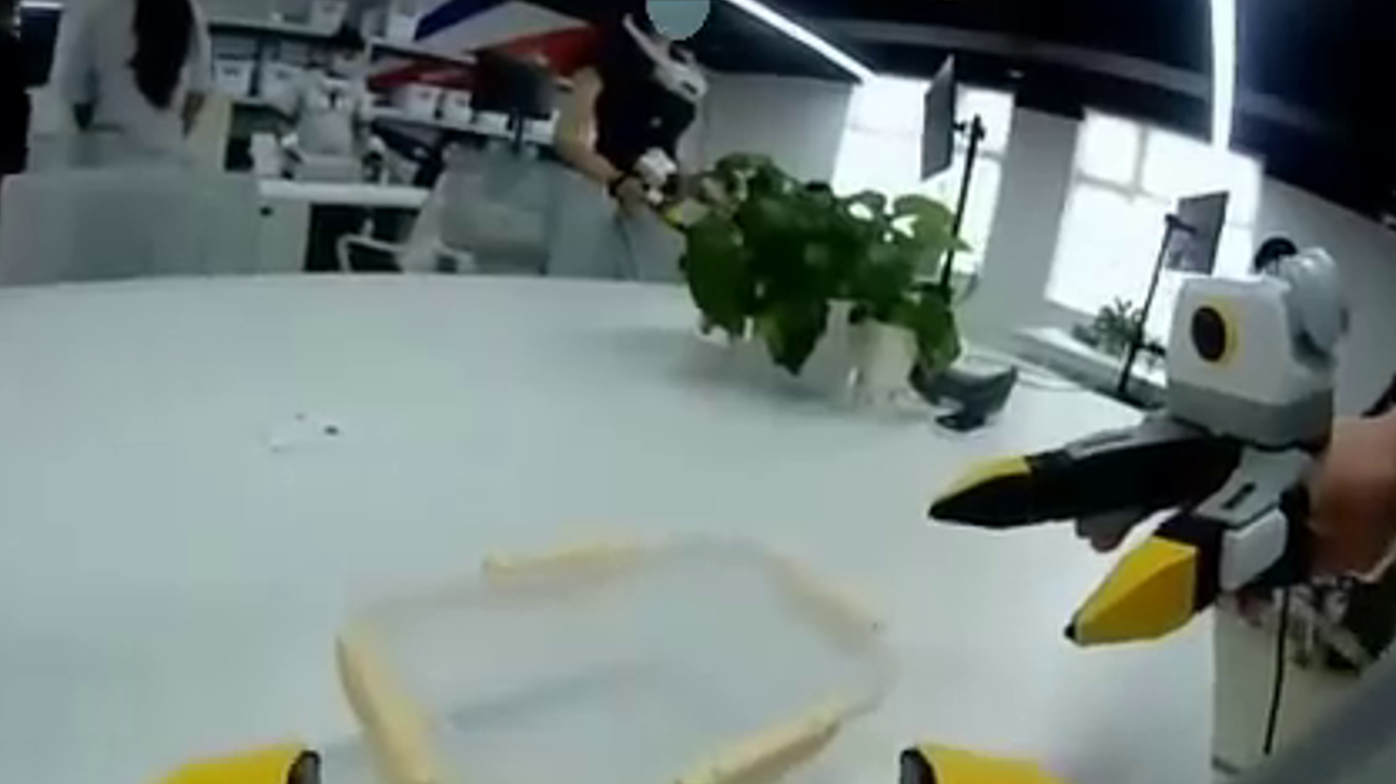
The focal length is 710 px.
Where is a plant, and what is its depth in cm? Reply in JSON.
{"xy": [785, 249], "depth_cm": 76.2}
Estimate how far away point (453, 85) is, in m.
5.103
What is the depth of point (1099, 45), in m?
3.658
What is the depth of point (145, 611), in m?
0.257
